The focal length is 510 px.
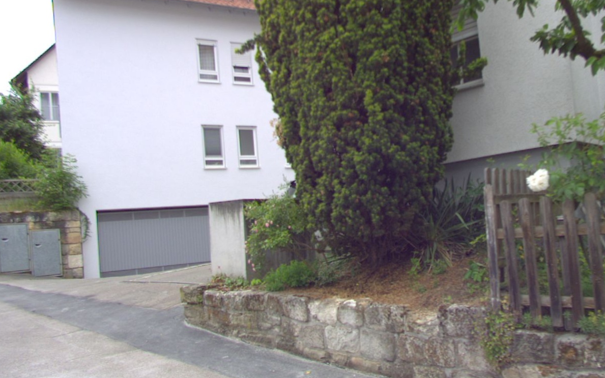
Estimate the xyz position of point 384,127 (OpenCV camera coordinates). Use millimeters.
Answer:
(778, -557, 4696)

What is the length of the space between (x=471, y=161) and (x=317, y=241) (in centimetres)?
201

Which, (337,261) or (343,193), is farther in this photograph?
(337,261)

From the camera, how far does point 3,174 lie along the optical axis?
48.2 feet

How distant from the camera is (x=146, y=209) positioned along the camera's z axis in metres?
15.8

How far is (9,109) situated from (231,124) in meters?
11.1

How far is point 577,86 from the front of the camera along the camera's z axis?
478 centimetres

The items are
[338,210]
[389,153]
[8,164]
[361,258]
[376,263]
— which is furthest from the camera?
[8,164]

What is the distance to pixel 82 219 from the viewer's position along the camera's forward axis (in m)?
15.2

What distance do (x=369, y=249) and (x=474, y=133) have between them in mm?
1740

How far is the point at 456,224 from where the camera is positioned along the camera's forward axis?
5.23 meters

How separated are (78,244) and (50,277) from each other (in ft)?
3.47

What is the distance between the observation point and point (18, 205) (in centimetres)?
1438

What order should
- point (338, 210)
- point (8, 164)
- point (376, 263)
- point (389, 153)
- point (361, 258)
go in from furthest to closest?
1. point (8, 164)
2. point (361, 258)
3. point (376, 263)
4. point (338, 210)
5. point (389, 153)

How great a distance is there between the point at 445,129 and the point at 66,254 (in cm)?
1256

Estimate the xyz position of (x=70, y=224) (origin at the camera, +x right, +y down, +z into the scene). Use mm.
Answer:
(-6266, 952, 14633)

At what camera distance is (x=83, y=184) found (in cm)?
1525

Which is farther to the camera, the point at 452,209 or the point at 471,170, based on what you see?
the point at 471,170

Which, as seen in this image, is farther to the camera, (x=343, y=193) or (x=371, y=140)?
(x=343, y=193)

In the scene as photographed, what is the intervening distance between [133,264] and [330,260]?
36.1 feet

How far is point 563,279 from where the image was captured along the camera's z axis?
3546mm

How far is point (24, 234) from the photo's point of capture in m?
13.9

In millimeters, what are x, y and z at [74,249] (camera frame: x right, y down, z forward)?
(-6180, 1622, 14608)
